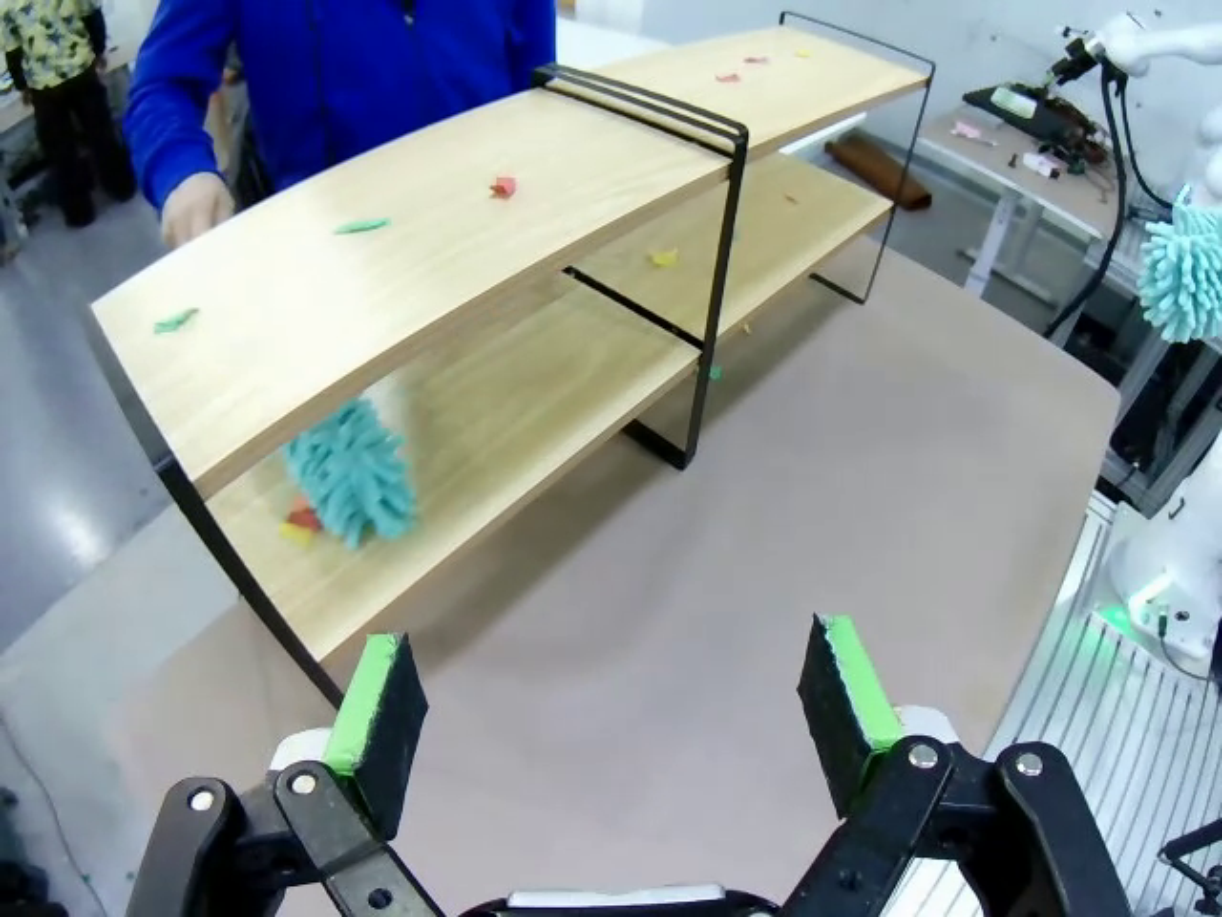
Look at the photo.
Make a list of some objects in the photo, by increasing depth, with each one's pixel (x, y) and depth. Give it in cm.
1. wooden shelf: [243, 337], 31.6 cm
2. teal microfiber duster: [350, 469], 43.1 cm
3. wooden shelf: [489, 415], 53.4 cm
4. brown cylinder: [854, 151], 247.2 cm

